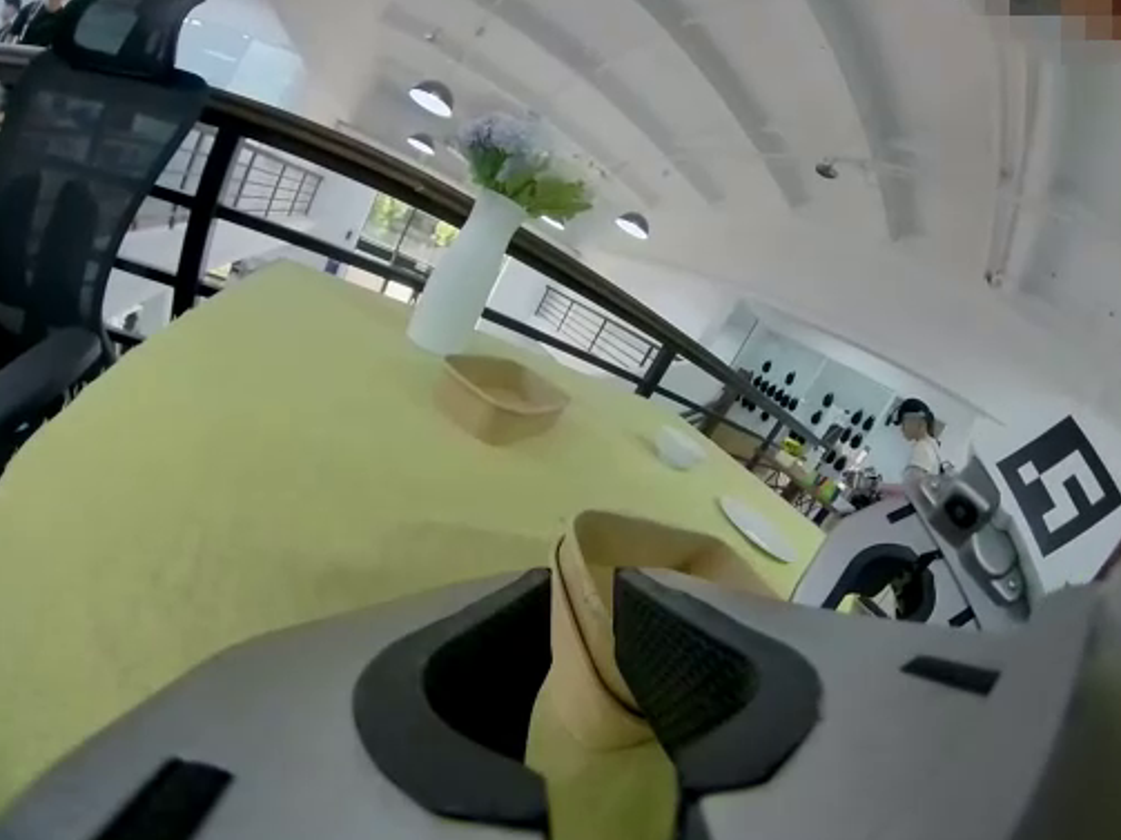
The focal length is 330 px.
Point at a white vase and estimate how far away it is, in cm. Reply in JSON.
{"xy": [457, 288], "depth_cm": 44.2}
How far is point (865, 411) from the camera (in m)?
4.331
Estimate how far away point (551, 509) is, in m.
0.278
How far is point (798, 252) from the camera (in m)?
3.931
